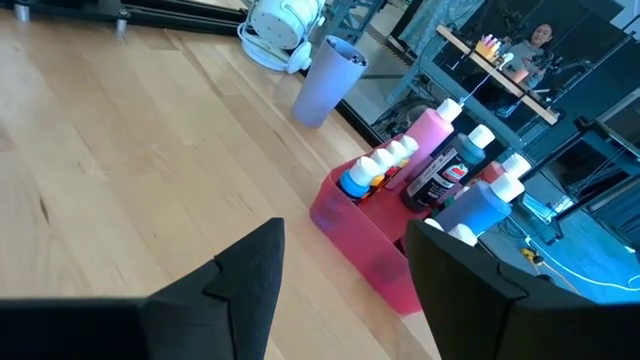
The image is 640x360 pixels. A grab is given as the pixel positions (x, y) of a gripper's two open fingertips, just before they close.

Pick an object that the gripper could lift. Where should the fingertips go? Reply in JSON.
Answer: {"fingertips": [[339, 159], [372, 212]]}

